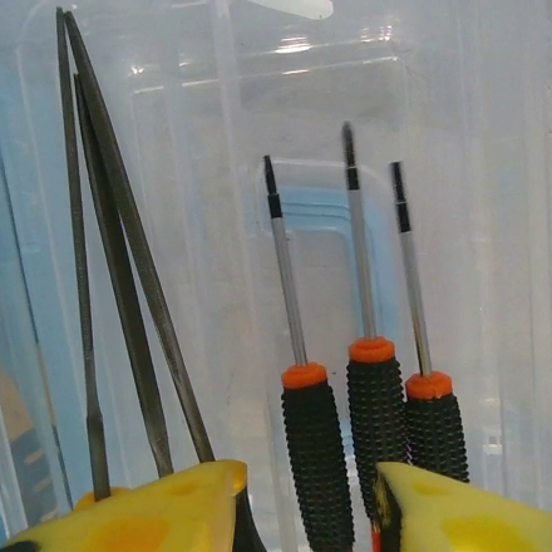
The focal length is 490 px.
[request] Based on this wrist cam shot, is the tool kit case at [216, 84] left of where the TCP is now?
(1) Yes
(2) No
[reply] 1
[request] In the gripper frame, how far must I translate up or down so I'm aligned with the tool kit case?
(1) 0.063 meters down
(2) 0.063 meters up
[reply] 2
